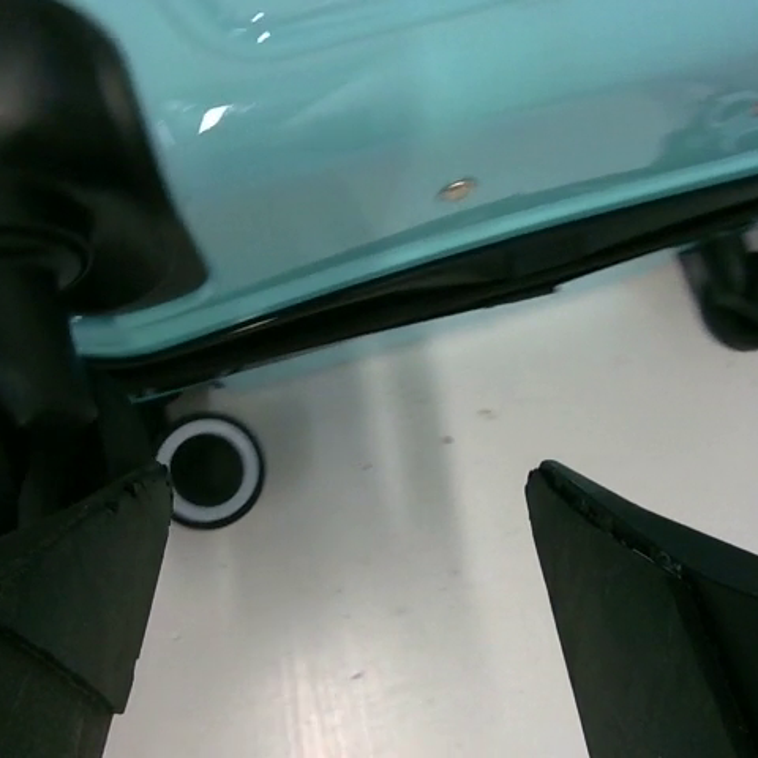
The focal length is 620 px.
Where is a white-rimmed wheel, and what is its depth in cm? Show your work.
Location: (209, 468)
Edge pixels: (199, 418), (228, 523)
Apparent span = √((228 − 199)² + (523 − 418)²) = 109 px
Real span ≈ 5.8 cm
Depth = focal length × real span ÷ apparent span = 620 × 5.8 ÷ 109 = 33.0 cm
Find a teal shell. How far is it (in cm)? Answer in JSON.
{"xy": [476, 109], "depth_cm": 13.8}
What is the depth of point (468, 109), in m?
0.137
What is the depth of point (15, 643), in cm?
8.0
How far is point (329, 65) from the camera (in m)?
0.124
